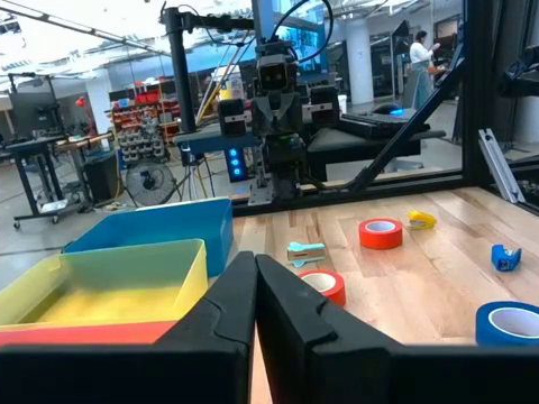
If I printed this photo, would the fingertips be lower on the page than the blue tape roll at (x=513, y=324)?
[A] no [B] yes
[A]
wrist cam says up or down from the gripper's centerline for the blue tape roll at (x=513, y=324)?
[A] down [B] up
[A]
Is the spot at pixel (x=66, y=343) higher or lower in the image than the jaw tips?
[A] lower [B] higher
[A]
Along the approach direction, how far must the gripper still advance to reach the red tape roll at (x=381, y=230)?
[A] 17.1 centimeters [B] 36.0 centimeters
[B]
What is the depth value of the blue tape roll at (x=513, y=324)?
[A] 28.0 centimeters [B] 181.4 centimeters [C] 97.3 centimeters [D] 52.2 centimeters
[A]
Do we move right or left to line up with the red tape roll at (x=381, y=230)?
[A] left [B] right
[B]
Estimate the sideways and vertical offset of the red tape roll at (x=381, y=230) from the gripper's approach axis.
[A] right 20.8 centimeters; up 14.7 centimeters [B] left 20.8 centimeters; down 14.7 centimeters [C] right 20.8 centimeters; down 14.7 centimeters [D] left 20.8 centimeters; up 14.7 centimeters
[C]
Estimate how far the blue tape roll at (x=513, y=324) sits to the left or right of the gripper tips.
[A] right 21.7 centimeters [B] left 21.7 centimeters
[A]
